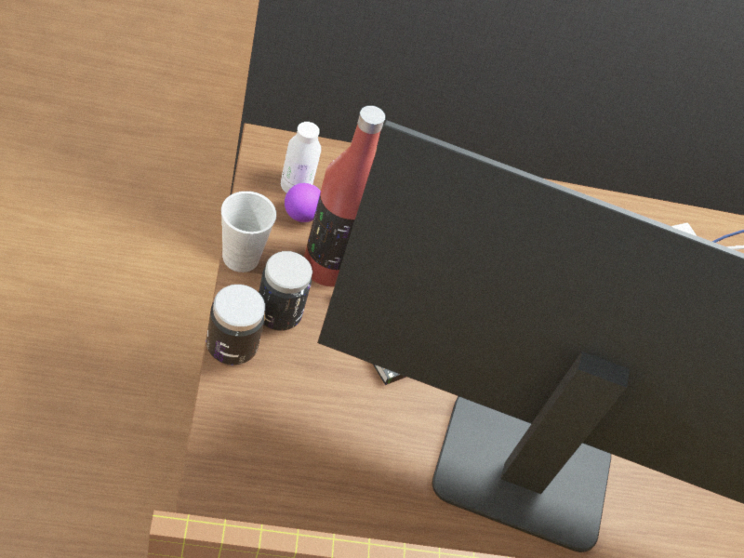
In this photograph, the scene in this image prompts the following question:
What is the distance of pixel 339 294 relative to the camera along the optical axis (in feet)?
3.77

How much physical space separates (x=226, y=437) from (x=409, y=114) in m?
0.80

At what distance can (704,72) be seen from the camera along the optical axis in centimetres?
173.0

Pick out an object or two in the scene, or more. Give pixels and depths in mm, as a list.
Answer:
- ball [301,202]: 1444 mm
- bottle [341,199]: 1285 mm

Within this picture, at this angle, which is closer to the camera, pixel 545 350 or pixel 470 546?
pixel 545 350

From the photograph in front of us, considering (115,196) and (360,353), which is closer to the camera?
(360,353)

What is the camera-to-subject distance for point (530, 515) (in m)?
1.27

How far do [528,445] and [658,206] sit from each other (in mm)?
617

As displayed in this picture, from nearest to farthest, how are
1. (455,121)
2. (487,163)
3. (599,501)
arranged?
(487,163) < (599,501) < (455,121)

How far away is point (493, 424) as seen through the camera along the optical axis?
4.392ft

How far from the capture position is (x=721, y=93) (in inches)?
69.53

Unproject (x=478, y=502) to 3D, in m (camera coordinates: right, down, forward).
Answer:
(0.133, 0.279, 1.266)

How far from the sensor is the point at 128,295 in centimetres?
212.0

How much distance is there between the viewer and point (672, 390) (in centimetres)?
110.3

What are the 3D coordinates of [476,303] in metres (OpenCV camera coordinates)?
(0.112, 0.026, 1.091)

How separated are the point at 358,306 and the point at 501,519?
336 millimetres

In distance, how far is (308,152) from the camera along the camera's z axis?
1.45 meters

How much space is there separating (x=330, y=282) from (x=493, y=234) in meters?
0.46
